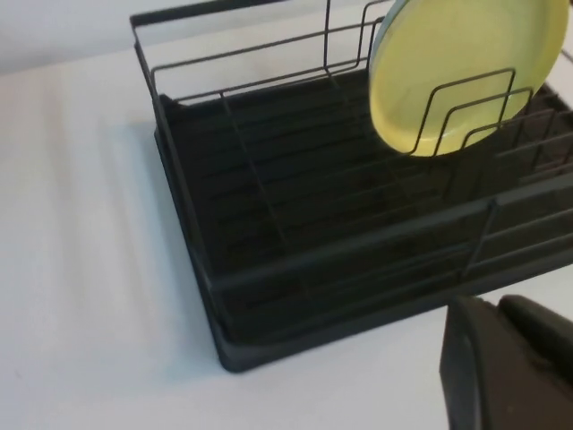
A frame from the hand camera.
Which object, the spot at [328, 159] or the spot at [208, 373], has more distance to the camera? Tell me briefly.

The spot at [328, 159] is farther.

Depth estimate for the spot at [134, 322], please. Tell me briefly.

The camera is 47.0 cm from the spot at [134, 322].

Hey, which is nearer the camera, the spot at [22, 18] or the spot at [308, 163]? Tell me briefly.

The nearer one is the spot at [308, 163].

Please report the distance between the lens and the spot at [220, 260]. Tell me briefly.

The camera is 48.3 cm from the spot at [220, 260].

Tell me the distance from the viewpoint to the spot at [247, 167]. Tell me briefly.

About 55.0 cm.

